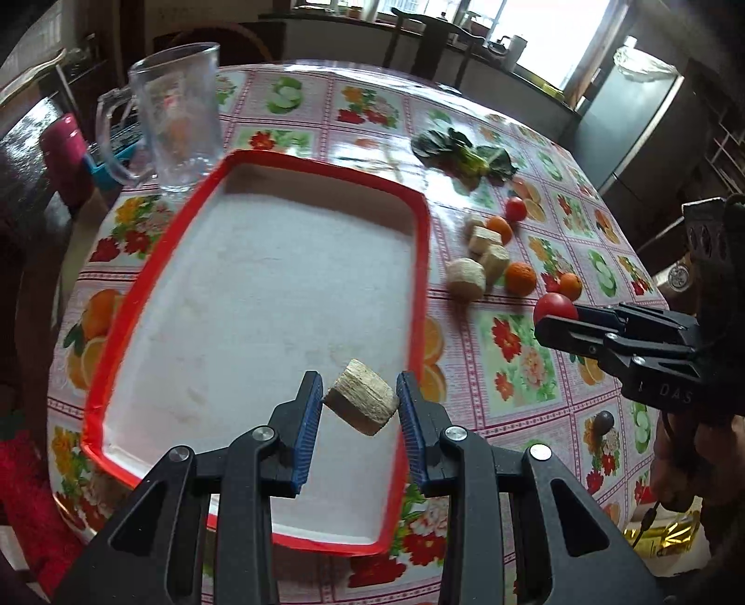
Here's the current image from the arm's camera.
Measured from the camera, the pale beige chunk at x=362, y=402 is 10.5 centimetres away.
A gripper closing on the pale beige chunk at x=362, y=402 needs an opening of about 2.6 centimetres.
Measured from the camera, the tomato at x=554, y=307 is 14.5 centimetres away.
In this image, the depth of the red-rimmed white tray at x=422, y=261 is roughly 23.1 centimetres.
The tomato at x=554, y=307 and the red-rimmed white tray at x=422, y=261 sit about 11.5 centimetres from each other.
